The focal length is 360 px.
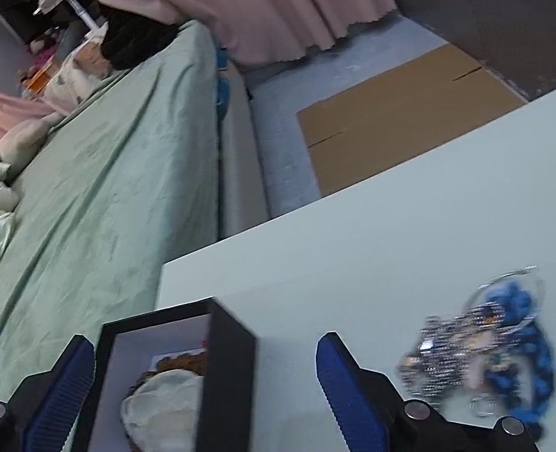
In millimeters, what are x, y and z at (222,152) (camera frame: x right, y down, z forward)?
(-126, -172, 829)

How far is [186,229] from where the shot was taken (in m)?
0.467

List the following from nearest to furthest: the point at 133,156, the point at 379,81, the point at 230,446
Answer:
the point at 230,446 < the point at 133,156 < the point at 379,81

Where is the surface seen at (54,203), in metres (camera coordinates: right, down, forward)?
(-0.512, -0.059, 0.726)

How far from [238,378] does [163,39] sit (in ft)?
4.319

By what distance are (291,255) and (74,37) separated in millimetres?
2202

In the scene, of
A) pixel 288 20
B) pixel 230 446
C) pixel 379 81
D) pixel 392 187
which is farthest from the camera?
pixel 288 20

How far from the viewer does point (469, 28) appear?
912mm

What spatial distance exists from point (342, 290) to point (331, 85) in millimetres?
1250

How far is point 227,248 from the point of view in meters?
0.329

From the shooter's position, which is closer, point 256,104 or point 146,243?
point 146,243

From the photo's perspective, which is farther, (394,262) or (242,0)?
(242,0)

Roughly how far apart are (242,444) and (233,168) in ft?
2.121

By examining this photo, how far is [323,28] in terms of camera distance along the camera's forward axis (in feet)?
4.553

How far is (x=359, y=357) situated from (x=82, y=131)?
1.171 metres

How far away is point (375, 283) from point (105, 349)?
20.0 cm

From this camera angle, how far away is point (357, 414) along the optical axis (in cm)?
8.3

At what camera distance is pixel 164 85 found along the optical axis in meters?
0.844

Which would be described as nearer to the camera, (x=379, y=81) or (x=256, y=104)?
(x=379, y=81)

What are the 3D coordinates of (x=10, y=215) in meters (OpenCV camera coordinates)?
(-0.746, -0.039, 0.822)

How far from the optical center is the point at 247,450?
0.192 m

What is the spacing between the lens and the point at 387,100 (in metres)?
1.114

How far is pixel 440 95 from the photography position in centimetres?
99.5
